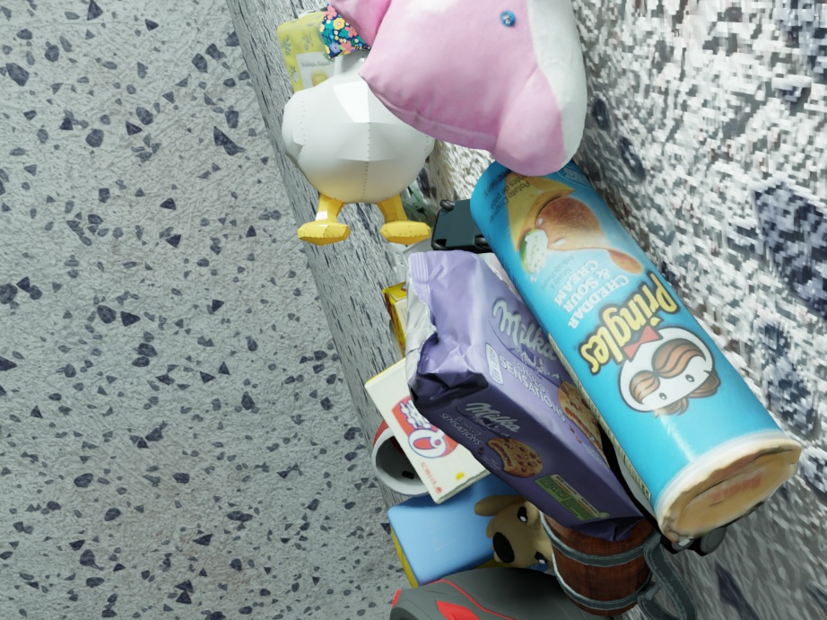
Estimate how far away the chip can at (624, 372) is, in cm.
43.7
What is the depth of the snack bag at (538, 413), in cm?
48.8
